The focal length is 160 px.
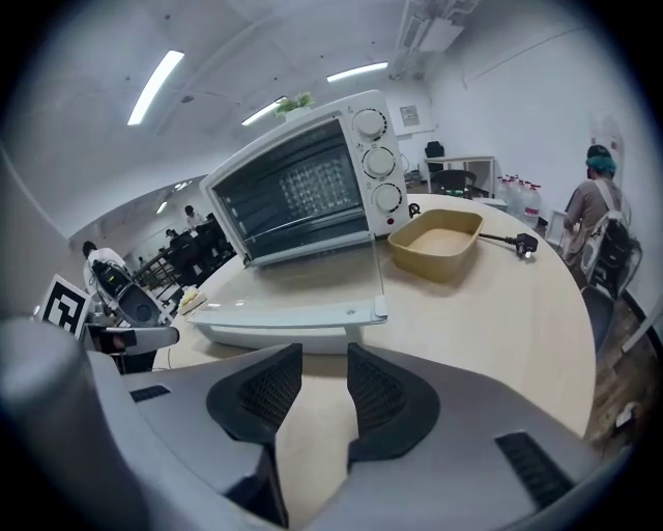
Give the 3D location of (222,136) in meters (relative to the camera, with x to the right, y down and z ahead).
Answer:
(-2.906, -3.540, 3.021)

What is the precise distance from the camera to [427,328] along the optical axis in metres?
0.14

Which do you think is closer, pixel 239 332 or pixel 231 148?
pixel 239 332

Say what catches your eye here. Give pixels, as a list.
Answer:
- handle (291, 336)

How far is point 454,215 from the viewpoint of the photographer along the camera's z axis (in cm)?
24.1

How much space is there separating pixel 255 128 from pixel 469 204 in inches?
214.54

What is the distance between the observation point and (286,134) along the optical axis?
216 mm

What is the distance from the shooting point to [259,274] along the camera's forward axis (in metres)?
0.39

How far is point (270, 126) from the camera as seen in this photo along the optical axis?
10.951 ft

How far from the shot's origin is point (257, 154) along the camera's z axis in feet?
0.80

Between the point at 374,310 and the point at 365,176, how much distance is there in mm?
221

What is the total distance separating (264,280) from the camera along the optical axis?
350mm

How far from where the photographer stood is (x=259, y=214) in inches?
17.74

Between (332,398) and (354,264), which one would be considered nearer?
(332,398)

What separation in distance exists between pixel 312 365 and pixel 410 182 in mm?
4723

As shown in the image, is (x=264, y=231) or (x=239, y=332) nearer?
(x=239, y=332)

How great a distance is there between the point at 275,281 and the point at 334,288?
15.0 cm

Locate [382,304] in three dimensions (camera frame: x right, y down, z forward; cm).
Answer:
(4.5, 3.2, 12.5)
